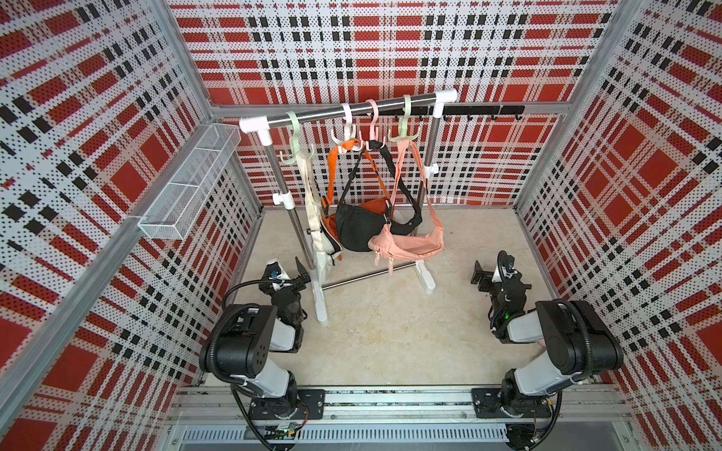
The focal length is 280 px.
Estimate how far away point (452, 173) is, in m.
1.169
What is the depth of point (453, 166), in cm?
114.1
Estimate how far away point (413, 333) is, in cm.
88.3
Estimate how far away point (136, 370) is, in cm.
64.5
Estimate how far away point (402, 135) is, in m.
0.695
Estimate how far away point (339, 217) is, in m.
0.788
